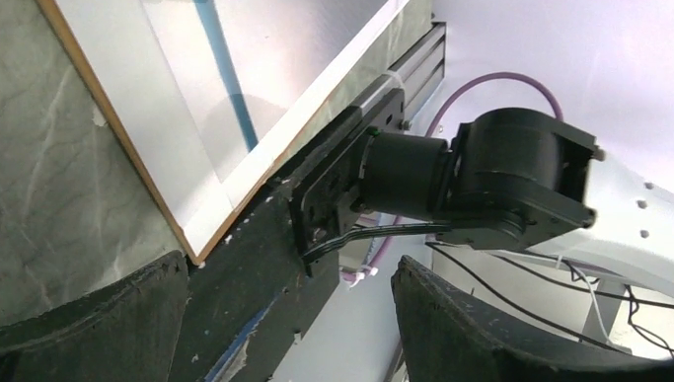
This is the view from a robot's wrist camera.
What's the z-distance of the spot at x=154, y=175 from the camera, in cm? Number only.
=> 15.8
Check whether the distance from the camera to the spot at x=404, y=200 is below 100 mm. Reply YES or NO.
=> NO
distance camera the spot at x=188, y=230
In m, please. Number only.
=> 0.179
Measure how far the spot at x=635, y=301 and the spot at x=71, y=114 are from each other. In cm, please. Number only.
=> 72.3
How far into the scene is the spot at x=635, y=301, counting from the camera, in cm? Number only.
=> 61.7
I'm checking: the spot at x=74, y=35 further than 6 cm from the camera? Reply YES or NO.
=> YES
